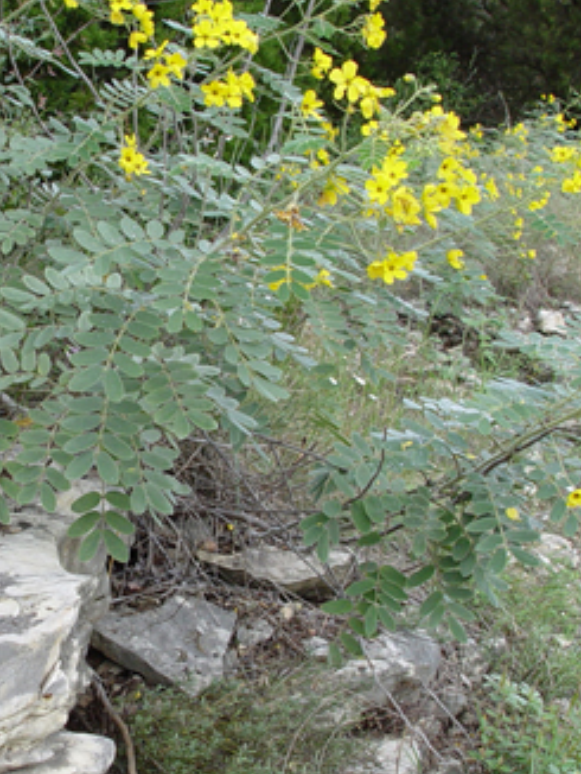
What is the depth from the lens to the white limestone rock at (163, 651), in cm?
215.6
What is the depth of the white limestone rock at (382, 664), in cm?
233.2
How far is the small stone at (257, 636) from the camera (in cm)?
237.1
